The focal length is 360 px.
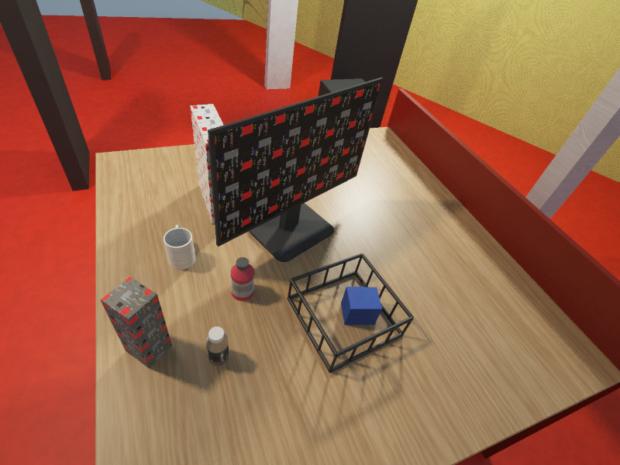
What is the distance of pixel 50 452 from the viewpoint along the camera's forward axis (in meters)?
1.26

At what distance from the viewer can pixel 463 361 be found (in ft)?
2.87

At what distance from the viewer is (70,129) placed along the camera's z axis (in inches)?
78.63

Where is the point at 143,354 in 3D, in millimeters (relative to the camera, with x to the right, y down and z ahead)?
(-329, 242, 722)

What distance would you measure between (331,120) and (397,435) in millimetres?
716

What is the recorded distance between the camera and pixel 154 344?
74.1 cm

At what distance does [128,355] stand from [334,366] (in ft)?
1.46

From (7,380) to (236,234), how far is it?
1229 mm

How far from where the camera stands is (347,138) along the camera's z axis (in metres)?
1.00

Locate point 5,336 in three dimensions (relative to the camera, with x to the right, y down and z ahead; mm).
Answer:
(-1261, 432, 1513)

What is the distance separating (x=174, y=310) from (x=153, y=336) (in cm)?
14.5

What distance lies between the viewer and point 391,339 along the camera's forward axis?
87.8 centimetres

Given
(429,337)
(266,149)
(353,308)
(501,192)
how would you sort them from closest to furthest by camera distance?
(266,149) < (353,308) < (429,337) < (501,192)

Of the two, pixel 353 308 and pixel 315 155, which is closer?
pixel 353 308

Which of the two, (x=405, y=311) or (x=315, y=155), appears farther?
(x=315, y=155)

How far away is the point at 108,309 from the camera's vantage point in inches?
25.74

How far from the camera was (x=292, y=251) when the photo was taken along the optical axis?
1.03m
